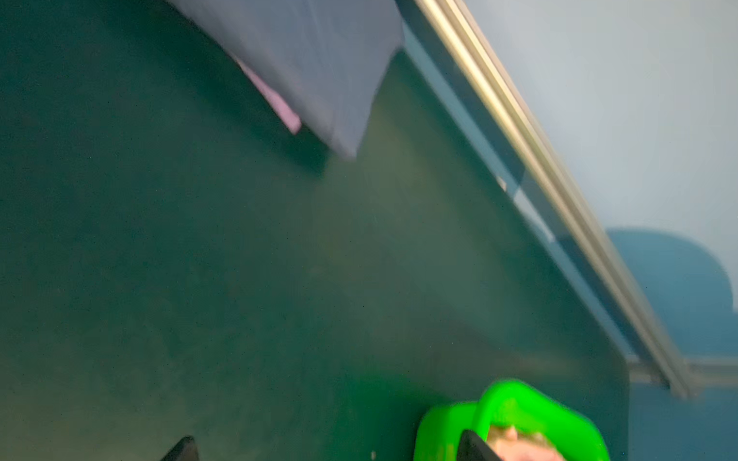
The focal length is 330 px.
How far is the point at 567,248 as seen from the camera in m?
0.62

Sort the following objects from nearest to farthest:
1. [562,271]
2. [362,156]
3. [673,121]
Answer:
[362,156] < [673,121] < [562,271]

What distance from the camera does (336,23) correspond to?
0.33 metres

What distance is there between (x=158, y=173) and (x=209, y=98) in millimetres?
80

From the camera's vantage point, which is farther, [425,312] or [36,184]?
[425,312]

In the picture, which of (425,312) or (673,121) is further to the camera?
(673,121)

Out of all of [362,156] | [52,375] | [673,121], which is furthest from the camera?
[673,121]

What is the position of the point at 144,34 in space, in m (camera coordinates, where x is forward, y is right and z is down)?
(0.246, -0.181, -0.147)

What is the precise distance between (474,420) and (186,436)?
0.768ft

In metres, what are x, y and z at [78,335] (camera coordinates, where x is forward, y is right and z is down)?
(0.182, -0.183, 0.062)

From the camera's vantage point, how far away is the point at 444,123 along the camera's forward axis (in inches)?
19.77

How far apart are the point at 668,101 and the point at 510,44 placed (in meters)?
0.20

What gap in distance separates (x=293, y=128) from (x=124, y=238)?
176 millimetres

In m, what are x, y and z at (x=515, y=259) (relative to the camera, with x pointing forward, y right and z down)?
(0.553, 0.229, 0.045)

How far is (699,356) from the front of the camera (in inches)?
28.65

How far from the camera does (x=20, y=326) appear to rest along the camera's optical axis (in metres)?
0.17

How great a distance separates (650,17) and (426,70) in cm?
23.8

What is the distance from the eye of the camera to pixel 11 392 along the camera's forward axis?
158 millimetres

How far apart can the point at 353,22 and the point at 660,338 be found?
73.8 centimetres

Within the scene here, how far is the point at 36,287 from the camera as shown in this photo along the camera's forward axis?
17.4 cm

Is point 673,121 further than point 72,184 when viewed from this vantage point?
Yes

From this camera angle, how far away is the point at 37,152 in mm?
187

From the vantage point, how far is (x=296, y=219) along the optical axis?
303 mm
